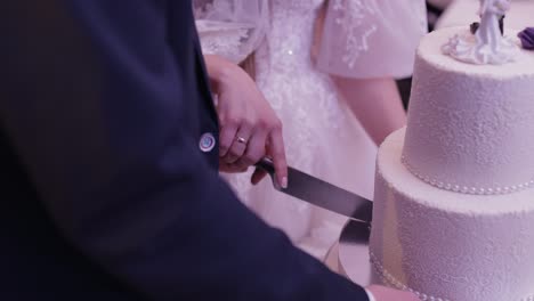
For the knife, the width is 0.03 metres.
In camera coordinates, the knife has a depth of 1.39 metres.
